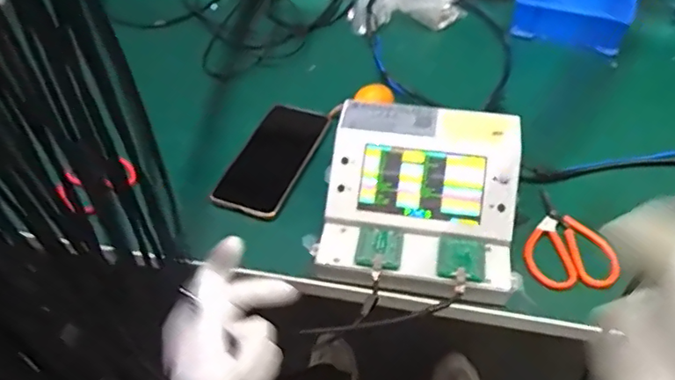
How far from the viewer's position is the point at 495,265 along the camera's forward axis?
0.496m

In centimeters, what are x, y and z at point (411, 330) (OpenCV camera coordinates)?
(16.5, 31.2, 125.5)

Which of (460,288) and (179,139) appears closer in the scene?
(460,288)

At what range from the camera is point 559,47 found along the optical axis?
78.0cm

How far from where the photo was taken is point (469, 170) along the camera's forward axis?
517mm

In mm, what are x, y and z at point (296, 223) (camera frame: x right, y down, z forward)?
(-41, 34, 572)

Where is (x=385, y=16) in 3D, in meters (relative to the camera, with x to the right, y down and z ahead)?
(0.066, -0.241, 0.782)

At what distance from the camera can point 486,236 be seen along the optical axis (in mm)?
509

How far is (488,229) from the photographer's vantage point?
0.509m

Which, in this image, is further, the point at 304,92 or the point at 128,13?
the point at 128,13

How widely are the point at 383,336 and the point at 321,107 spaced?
2.230 ft

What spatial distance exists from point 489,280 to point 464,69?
44.0cm

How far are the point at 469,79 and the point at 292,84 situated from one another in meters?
0.279

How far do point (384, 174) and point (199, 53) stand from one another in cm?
35.7

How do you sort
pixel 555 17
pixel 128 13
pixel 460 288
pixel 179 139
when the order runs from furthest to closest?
1. pixel 128 13
2. pixel 555 17
3. pixel 179 139
4. pixel 460 288

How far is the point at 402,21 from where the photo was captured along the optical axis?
79.0 centimetres

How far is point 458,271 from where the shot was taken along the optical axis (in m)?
0.481

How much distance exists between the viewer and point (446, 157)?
0.522 m

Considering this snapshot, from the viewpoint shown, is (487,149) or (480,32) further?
(480,32)

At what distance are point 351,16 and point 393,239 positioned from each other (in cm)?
42.8

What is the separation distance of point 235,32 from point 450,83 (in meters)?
0.322

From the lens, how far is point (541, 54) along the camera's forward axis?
2.600 feet

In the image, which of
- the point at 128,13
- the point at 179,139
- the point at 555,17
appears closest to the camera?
the point at 179,139
